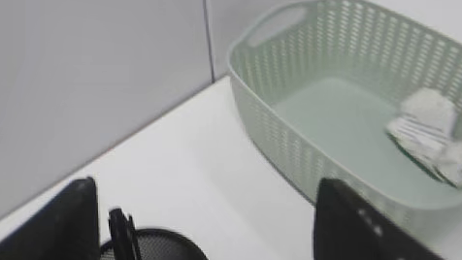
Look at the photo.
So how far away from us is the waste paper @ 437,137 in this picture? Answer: Around 0.391 m.
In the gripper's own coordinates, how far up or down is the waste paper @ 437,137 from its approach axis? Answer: 0.104 m down.
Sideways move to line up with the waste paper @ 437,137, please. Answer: 0.194 m right.
